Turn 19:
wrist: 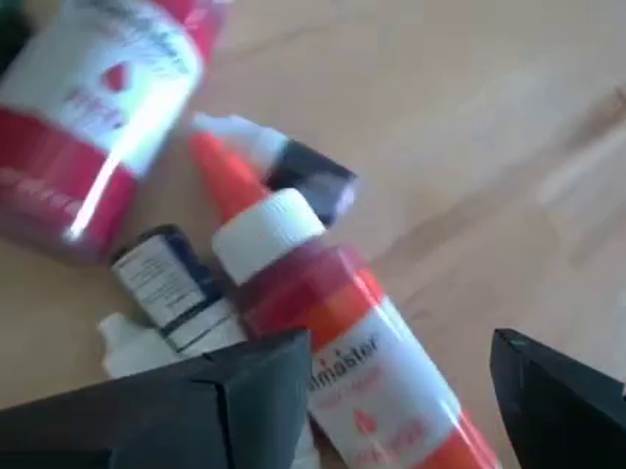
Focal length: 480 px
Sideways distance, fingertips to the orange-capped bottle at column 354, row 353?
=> Left: 12 mm
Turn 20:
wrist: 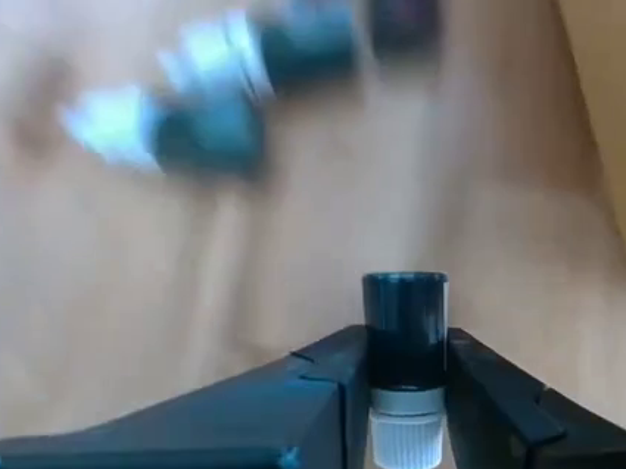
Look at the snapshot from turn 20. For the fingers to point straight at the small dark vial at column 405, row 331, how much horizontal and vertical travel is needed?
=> Left: 2 mm, up: 12 mm
